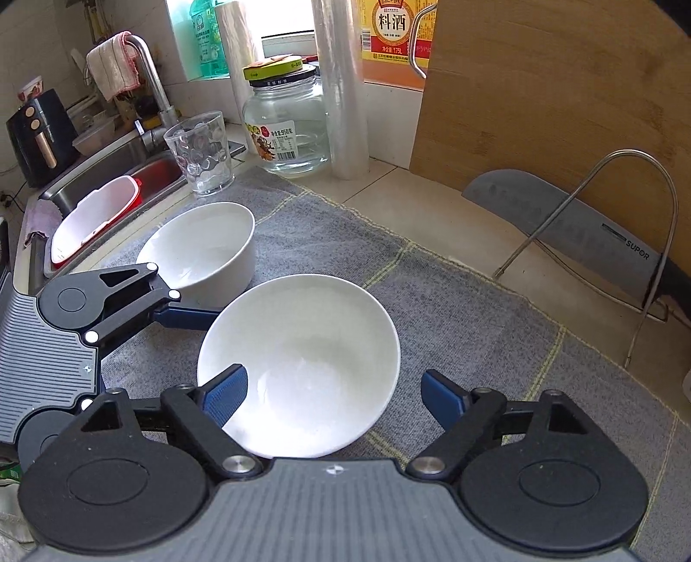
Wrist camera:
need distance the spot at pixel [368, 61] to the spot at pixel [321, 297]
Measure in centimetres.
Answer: About 30.6 cm.
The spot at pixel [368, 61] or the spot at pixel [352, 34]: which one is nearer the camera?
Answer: The spot at pixel [352, 34].
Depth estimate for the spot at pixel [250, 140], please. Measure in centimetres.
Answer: About 44.5 cm.
